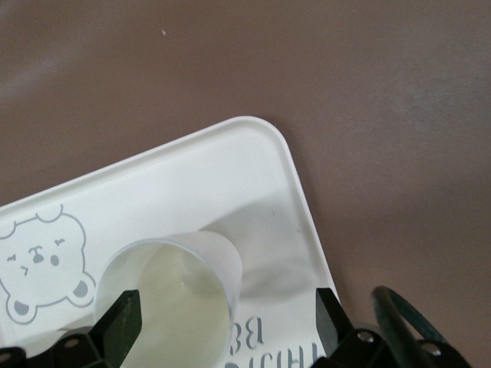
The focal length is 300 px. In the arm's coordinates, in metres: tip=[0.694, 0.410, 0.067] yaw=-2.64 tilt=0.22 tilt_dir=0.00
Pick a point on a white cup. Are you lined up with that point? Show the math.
White cup: pixel (186, 275)
Going straight down, the gripper lands at: (231, 287)
Error right in the picture ≈ -0.048 m
Error up in the picture ≈ -0.010 m, after correcting for the viewing angle (in raw pixels, the point is above the landing spot)
Picture right, in the arm's axes = (cos(yaw), sin(yaw)) = (cos(-2.64), sin(-2.64)) = (-0.877, -0.481)
Picture up, in the arm's axes = (-sin(yaw), cos(yaw)) = (0.481, -0.877)
Move = error right * picture right + error up * picture up = -0.048 * (-0.877, -0.481) + (-0.010) * (0.481, -0.877) = (0.037, 0.032) m
New position = tip + move = (0.694, 0.410) + (0.037, 0.032) = (0.731, 0.442) m
Distance to move = sqrt(0.037^2 + 0.032^2) = 0.049 m
Lined up (within 0.02 m)? 0.049 >= 0.02, so no
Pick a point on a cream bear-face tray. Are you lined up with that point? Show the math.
Cream bear-face tray: pixel (224, 179)
Going straight down, the gripper lands at: (231, 287)
Error right in the picture ≈ -0.018 m
Error up in the picture ≈ 0.063 m
Picture right, in the arm's axes = (cos(yaw), sin(yaw)) = (cos(-2.64), sin(-2.64)) = (-0.877, -0.481)
Picture up, in the arm's axes = (-sin(yaw), cos(yaw)) = (0.481, -0.877)
Move = error right * picture right + error up * picture up = -0.018 * (-0.877, -0.481) + 0.063 * (0.481, -0.877) = (0.046, -0.047) m
New position = tip + move = (0.694, 0.410) + (0.046, -0.047) = (0.740, 0.363) m
Distance to move = sqrt(0.046^2 + (-0.047)^2) = 0.066 m
Lined up (within 0.02 m)? 0.066 >= 0.02, so no
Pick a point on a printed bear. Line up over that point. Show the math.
Printed bear: pixel (43, 274)
Going straight down, the gripper lands at: (231, 287)
Error right in the picture ≈ -0.187 m
Error up in the picture ≈ -0.018 m, after correcting for the viewing angle (in raw pixels, the point is above the landing spot)
Picture right, in the arm's axes = (cos(yaw), sin(yaw)) = (cos(-2.64), sin(-2.64)) = (-0.877, -0.481)
Picture up, in the arm's axes = (-sin(yaw), cos(yaw)) = (0.481, -0.877)
Move = error right * picture right + error up * picture up = -0.187 * (-0.877, -0.481) + (-0.018) * (0.481, -0.877) = (0.155, 0.106) m
New position = tip + move = (0.694, 0.410) + (0.155, 0.106) = (0.849, 0.516) m
Distance to move = sqrt(0.155^2 + 0.106^2) = 0.188 m
Already lined up (within 0.02 m)? 0.188 >= 0.02, so no
